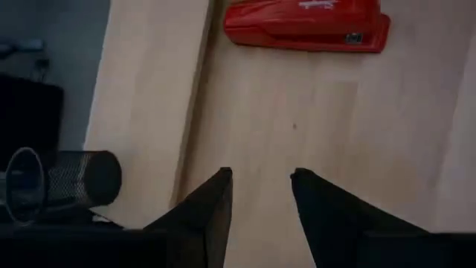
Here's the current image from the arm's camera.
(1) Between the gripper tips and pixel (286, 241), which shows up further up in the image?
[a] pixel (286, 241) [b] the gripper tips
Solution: b
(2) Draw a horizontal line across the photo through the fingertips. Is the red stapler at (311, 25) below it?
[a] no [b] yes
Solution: a
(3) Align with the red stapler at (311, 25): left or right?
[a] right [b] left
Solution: a
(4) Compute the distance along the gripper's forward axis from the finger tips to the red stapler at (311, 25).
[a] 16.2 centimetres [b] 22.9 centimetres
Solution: a
